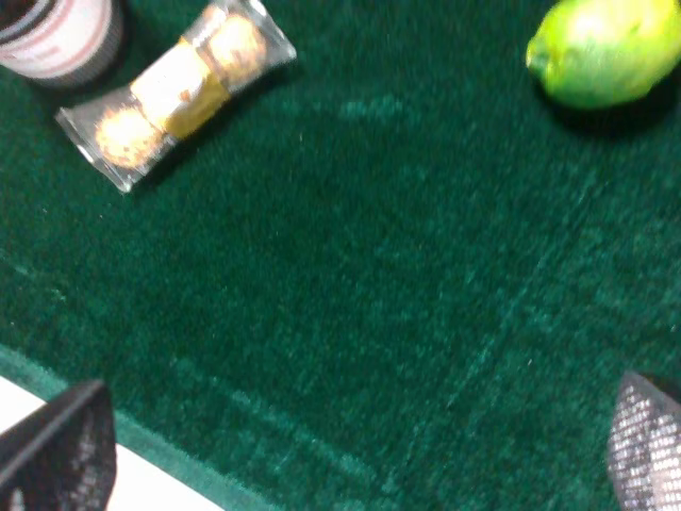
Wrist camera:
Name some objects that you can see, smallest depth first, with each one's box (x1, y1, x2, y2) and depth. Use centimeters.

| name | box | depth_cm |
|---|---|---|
| dark bottle | [0, 0, 124, 87] | 33.9 |
| green lime | [526, 0, 681, 110] | 35.0 |
| wrapped snack bar | [56, 0, 296, 193] | 38.0 |

